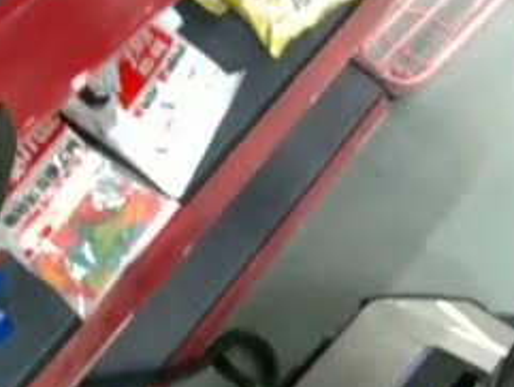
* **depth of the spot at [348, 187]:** 124.9 cm.
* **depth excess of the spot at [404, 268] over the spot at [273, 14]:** 53.1 cm.
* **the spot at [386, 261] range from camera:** 122.5 cm.
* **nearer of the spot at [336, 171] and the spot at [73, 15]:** The spot at [73, 15].
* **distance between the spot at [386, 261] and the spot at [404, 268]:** 3.2 cm.
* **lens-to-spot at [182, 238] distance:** 64.4 cm.
